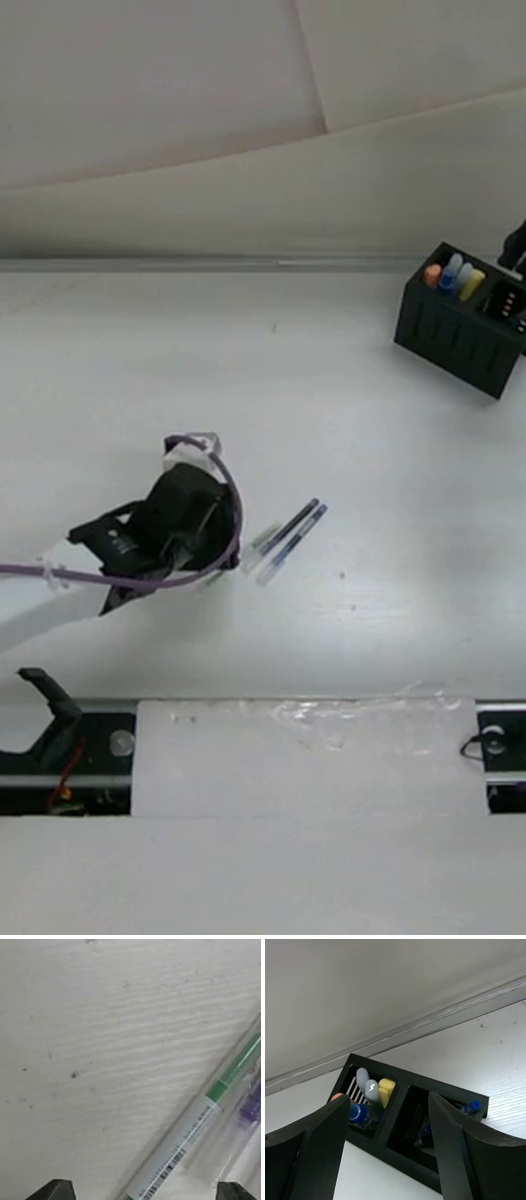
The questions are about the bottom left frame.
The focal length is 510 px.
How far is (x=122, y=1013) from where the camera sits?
0.631 ft

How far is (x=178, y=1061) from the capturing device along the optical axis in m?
0.20

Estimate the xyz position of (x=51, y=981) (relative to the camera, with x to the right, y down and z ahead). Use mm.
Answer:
(-28, -31, 187)

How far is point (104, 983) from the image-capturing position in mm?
191

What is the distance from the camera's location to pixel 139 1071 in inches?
7.65

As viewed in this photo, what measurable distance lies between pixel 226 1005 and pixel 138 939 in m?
0.04

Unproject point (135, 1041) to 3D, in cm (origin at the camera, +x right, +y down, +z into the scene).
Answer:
(0.2, -1.0, 19.4)

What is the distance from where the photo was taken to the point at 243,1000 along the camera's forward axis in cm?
20.1

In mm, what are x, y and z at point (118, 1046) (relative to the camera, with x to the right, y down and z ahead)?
(-4, -8, 192)

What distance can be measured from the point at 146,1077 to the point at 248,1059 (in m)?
0.04

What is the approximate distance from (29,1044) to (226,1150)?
86 millimetres

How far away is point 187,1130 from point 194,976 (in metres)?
0.06

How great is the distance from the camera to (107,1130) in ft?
0.63

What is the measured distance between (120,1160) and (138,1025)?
0.05 m

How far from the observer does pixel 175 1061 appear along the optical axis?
0.20m

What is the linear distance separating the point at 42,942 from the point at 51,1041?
0.112ft

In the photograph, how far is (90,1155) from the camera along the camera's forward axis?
19.2 cm

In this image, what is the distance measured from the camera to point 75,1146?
19.1 cm
